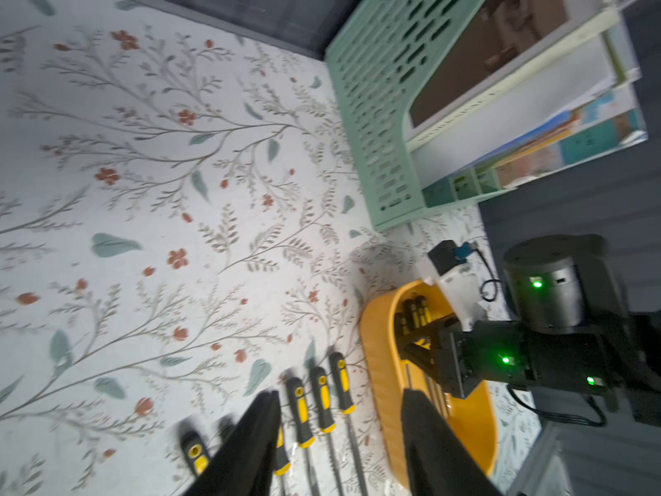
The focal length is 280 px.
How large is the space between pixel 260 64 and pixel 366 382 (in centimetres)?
37.6

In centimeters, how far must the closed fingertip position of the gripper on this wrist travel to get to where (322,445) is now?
23.5

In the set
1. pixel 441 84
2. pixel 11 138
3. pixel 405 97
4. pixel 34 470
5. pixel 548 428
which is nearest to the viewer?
pixel 34 470

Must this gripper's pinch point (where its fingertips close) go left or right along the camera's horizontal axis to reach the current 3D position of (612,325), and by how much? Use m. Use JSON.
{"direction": "right", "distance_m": 0.207}

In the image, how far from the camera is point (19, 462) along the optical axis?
0.562ft

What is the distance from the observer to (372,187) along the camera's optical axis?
0.380 meters

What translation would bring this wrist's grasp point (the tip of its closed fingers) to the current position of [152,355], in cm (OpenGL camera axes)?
(-14.0, -2.8, -12.4)

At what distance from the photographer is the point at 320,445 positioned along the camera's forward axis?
28.4 cm

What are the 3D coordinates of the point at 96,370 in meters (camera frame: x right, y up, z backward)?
(-0.164, -0.081, -0.199)

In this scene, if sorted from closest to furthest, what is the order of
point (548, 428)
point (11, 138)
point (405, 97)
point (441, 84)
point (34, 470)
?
point (34, 470) → point (11, 138) → point (441, 84) → point (405, 97) → point (548, 428)

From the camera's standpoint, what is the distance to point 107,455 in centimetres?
19.4

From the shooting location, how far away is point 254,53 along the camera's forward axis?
330mm

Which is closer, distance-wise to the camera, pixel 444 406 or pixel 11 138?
pixel 11 138

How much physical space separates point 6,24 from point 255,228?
0.223 metres

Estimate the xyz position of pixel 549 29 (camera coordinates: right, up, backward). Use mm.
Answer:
(170, 159, -211)

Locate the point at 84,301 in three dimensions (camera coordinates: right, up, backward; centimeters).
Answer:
(-17.6, -3.6, -20.2)

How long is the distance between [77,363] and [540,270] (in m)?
0.344

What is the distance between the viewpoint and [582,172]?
506mm

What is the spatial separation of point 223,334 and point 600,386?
12.31 inches

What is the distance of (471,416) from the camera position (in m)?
0.380

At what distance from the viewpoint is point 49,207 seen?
0.661 ft

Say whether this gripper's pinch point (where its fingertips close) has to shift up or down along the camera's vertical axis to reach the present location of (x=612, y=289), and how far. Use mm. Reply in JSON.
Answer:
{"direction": "up", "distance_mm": 22}

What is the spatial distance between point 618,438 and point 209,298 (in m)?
0.770

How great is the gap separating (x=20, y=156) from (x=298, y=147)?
23.3 centimetres

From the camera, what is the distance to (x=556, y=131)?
1.098 feet

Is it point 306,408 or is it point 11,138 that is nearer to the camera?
point 11,138

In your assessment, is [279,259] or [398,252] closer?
[279,259]
